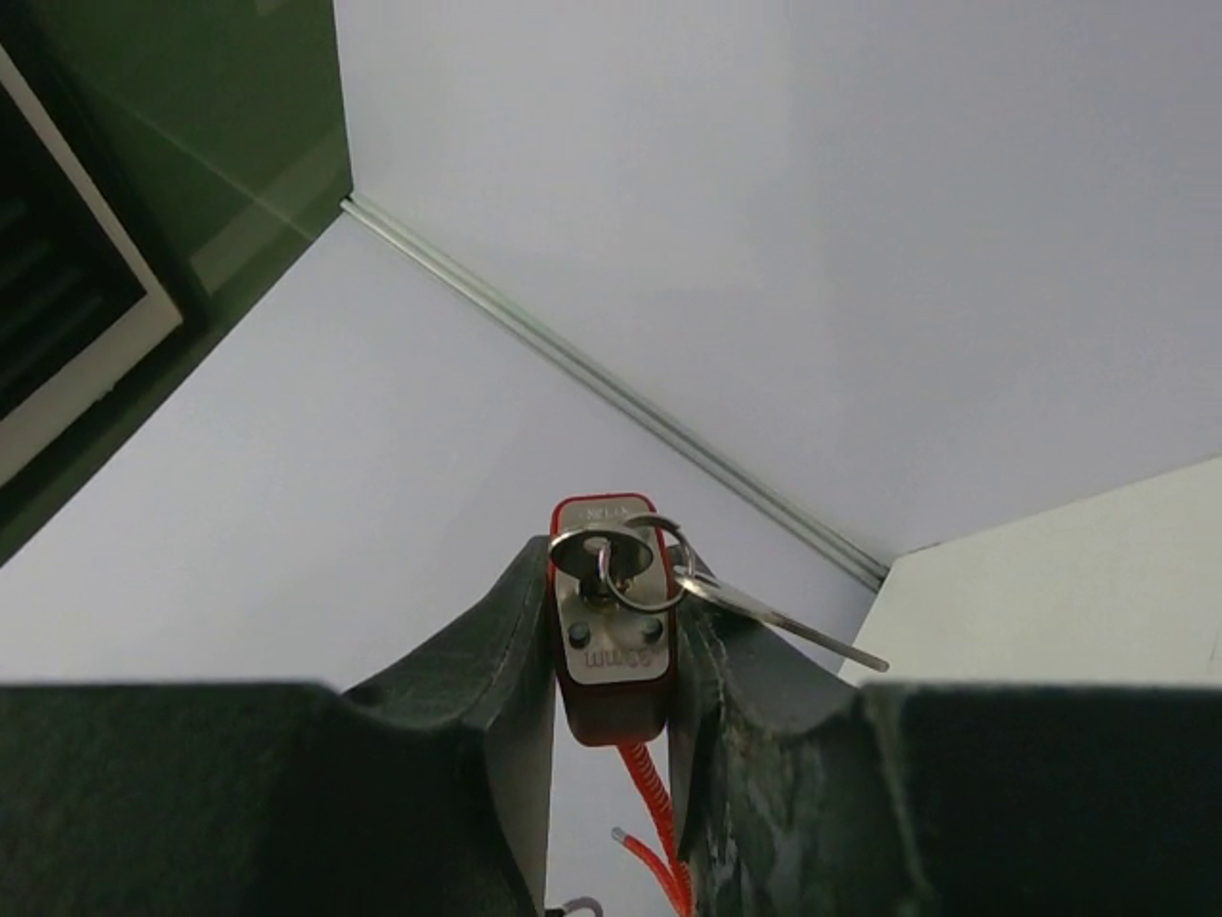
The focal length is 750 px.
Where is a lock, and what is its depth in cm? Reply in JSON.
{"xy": [617, 654], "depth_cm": 11.2}
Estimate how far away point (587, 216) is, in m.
0.801
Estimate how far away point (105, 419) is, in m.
2.296
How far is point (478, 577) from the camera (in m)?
0.968
